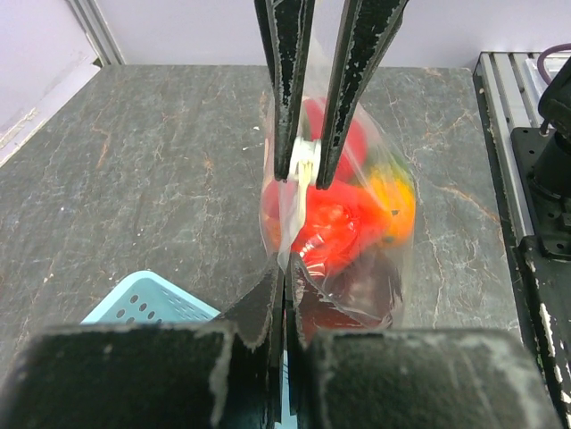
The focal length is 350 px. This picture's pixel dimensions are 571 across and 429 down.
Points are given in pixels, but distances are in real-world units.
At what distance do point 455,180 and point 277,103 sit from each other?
0.376 m

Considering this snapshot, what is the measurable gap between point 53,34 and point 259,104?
16.34 inches

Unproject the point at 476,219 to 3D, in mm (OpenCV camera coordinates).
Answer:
(207, 6, 385)

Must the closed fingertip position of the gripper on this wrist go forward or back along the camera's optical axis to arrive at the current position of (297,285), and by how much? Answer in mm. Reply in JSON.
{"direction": "back", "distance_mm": 44}

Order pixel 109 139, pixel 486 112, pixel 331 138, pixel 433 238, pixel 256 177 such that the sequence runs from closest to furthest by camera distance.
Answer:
pixel 331 138, pixel 433 238, pixel 256 177, pixel 486 112, pixel 109 139

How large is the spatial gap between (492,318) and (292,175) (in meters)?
0.292

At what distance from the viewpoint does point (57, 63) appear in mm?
642

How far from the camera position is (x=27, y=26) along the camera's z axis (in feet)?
1.918

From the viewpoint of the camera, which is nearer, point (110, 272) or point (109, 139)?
point (110, 272)

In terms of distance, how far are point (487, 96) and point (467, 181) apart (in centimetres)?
20.1

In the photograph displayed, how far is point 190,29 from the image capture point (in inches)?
25.87

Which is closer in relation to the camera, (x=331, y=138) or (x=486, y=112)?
(x=331, y=138)

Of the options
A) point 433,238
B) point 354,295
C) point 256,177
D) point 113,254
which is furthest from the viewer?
point 256,177

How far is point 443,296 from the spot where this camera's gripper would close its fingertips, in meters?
0.245

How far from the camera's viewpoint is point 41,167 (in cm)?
52.0

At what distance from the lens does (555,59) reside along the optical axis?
558 millimetres

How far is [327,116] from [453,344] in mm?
86

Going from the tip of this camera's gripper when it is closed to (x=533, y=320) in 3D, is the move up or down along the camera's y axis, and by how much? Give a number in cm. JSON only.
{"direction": "down", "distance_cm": 7.8}

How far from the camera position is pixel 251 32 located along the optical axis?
0.636 metres

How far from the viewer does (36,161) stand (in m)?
0.531

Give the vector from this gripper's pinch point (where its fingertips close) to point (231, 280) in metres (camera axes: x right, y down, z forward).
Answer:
(-0.060, 0.051, 0.219)

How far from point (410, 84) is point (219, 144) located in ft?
1.053

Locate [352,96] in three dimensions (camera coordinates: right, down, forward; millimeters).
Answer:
(18, -35, 103)

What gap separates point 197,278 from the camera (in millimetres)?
373

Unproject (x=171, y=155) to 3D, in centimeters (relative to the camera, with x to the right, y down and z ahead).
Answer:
(-17.5, -8.6, 50.8)

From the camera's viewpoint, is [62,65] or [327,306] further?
[62,65]

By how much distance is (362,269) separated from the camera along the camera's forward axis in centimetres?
20.6
